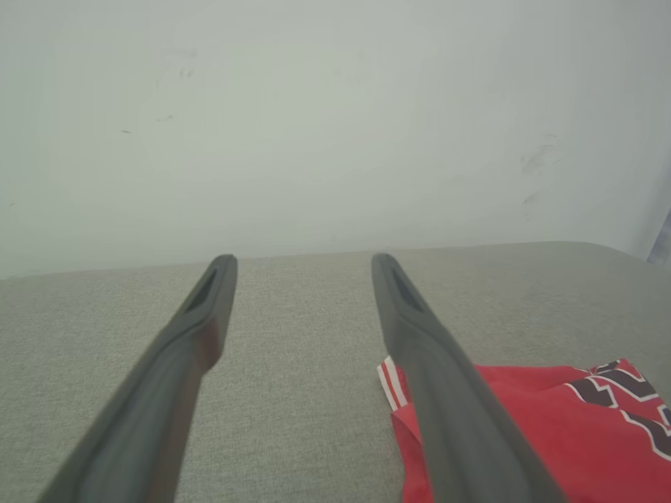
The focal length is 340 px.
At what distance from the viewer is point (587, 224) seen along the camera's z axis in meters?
0.938

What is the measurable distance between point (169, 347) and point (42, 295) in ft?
1.460

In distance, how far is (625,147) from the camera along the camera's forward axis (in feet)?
2.801

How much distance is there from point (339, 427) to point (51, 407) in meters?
0.219

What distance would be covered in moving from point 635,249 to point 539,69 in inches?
27.46

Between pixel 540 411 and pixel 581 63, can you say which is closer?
pixel 540 411

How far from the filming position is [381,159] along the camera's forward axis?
689mm

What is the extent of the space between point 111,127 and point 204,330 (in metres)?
0.609

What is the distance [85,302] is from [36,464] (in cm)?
20.1

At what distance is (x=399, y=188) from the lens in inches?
28.77

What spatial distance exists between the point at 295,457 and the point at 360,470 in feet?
0.144

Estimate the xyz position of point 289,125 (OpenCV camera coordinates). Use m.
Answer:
(-0.082, -0.228, 0.609)

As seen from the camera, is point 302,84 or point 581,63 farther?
point 581,63

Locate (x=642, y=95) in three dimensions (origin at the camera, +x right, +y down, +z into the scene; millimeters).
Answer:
(721, -366, 794)

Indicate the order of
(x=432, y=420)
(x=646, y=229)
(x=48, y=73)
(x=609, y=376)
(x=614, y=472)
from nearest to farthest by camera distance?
(x=432, y=420), (x=614, y=472), (x=609, y=376), (x=48, y=73), (x=646, y=229)

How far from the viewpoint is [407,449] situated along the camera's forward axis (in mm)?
236

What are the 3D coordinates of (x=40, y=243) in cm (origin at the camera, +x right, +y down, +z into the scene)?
(-53.7, -1.4, 58.6)

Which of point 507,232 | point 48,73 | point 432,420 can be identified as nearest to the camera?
point 432,420

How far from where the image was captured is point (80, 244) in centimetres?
60.6

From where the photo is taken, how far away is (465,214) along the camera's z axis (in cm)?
80.9

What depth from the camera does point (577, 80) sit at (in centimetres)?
73.1

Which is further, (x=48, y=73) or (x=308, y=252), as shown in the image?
(x=308, y=252)

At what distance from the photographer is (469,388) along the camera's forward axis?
0.210 ft
